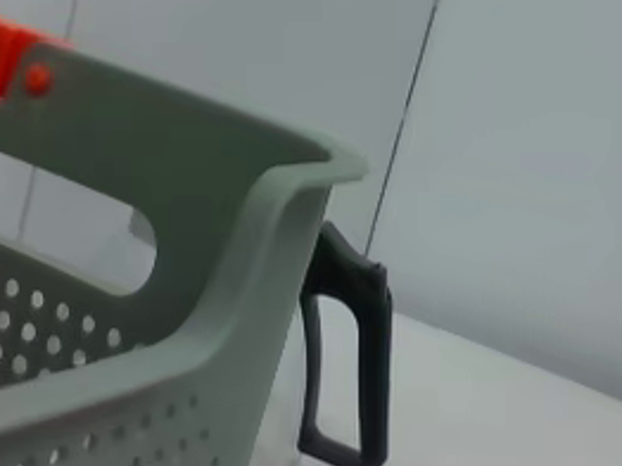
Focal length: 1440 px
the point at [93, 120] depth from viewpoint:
41.7 centimetres
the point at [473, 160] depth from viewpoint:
97.2 centimetres
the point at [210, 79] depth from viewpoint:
76.7 centimetres
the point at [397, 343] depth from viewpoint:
91.3 centimetres
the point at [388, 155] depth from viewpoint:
98.9 centimetres
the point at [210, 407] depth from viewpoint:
32.8 centimetres
